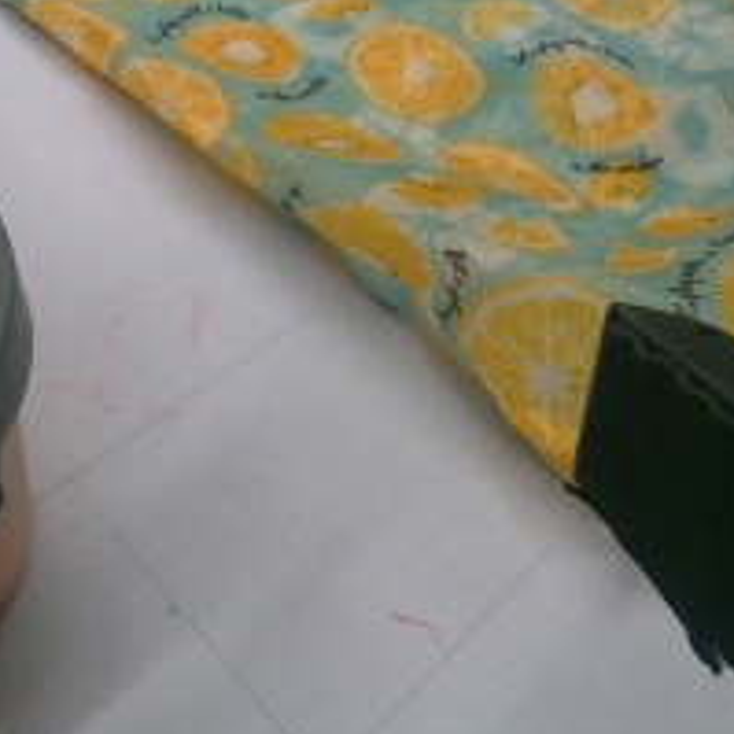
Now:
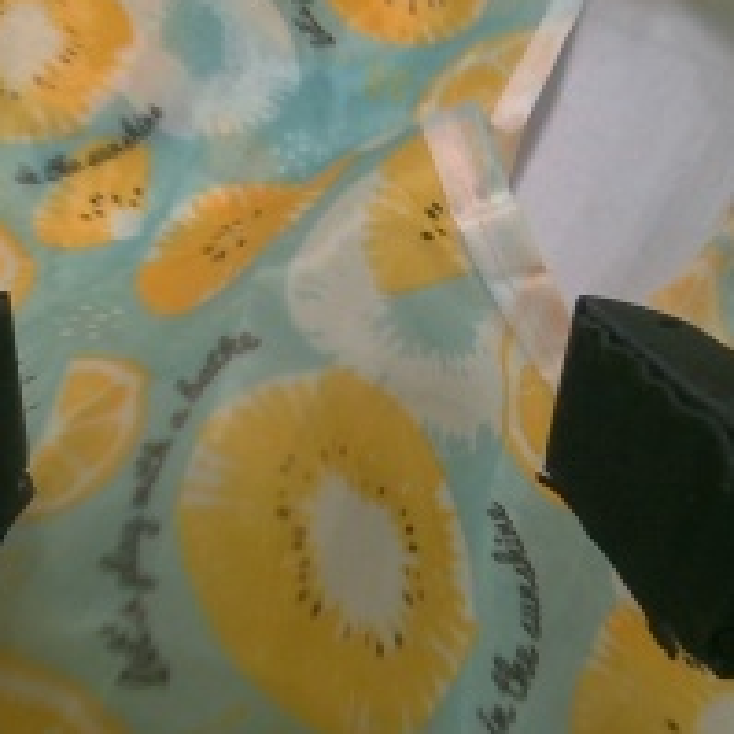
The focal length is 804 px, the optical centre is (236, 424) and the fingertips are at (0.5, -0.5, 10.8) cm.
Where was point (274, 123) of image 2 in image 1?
[727, 189]
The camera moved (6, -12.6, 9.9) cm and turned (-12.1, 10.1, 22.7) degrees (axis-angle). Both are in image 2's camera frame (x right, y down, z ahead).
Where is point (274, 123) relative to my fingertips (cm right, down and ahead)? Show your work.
Same point in image 1: (727, 189)
Lens distortion: small
Corrected for the turn = (727, 189) rotated by (12.1, -10.1, -22.7) degrees = (433, -135)
Parallax in y = -135 - 123 = -258 px
Pixels from centre = -135 - 424 = -559 px
Depth = (focal length · move down - pixels from centre · move ahead) / parallax = (804 · (-12.6) - (-559) · 9.9) / (-258) = (-10130.4 - (-5534.1)) / (-258) = -4596.3 / (-258) = 17.8 cm
Right of the camera = (x - centre x) · depth / focal length = (274 - 236) · 17.8 / 804 = 0.8 cm
Down from the camera = (y - centre y) · depth / focal length = (123 - 424) · 17.8 / 804 = -6.7 cm
Offset = (right, down, depth) - fingertips = (0.8, -6.7, 17.8) - (0.5, -0.5, 10.8) = (0.3, -6.2, 7.0) cm
If I closed now, would that point be between the fingertips? no
